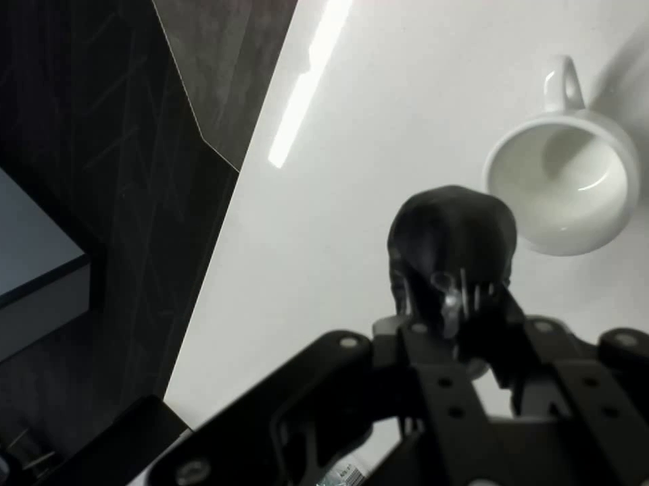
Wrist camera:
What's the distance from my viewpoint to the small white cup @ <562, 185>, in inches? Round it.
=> 9 in
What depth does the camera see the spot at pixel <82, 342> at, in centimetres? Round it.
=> 346 cm
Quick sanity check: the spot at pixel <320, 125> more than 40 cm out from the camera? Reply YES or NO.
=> NO
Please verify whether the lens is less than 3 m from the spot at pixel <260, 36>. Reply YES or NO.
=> YES
